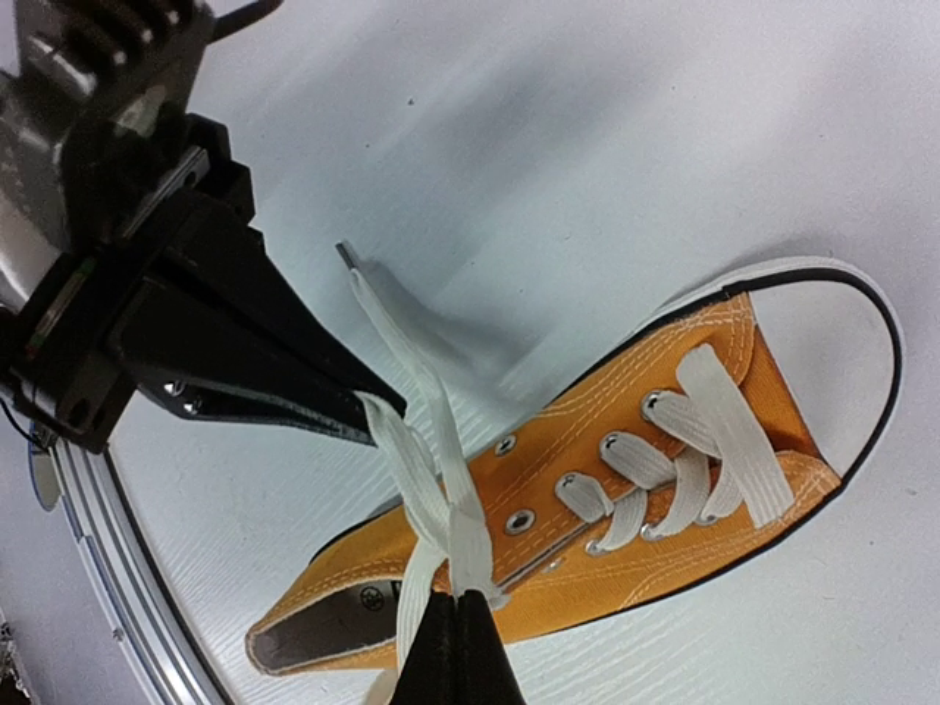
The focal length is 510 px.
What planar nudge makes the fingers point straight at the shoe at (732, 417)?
Right: 64 millimetres, then up: 25 millimetres
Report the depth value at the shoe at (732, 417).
110 millimetres
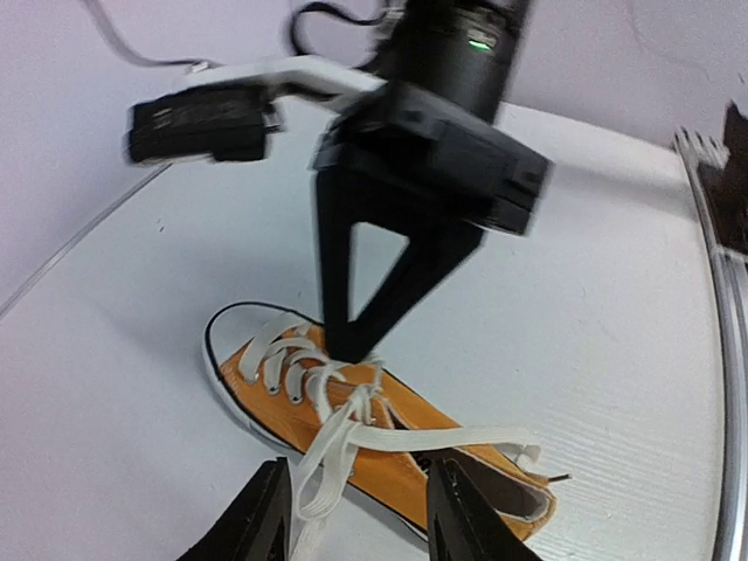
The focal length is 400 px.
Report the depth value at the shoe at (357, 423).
177 millimetres
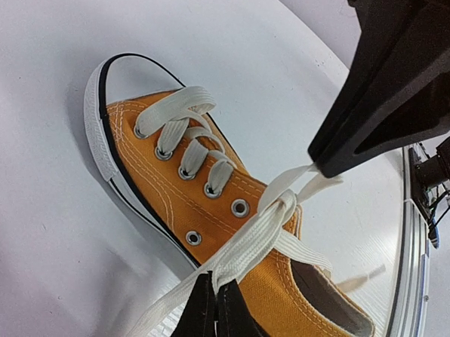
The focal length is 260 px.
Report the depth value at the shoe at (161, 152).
139 millimetres
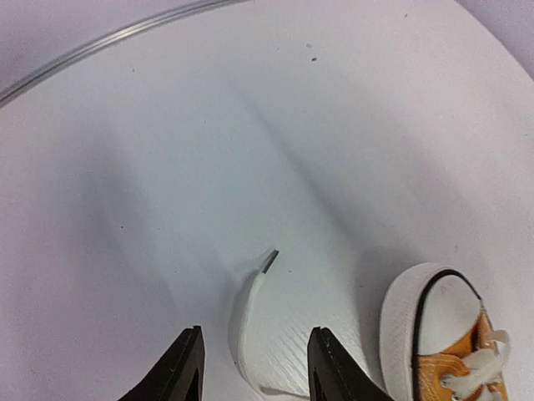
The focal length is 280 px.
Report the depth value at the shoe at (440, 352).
117 millimetres
